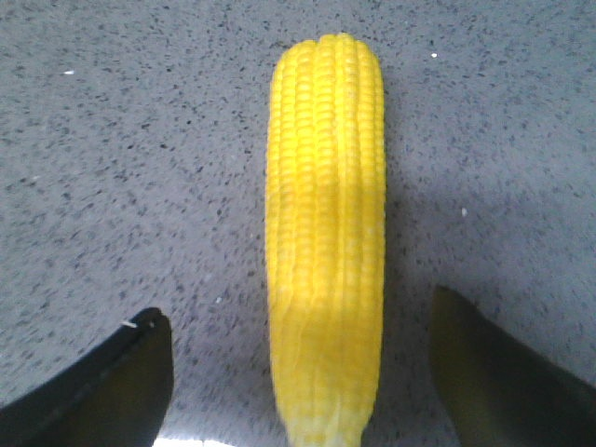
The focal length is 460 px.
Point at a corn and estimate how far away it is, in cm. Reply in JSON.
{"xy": [326, 153], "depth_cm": 17.7}
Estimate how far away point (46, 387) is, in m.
0.08
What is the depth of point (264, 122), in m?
0.23
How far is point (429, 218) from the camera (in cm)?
22.0
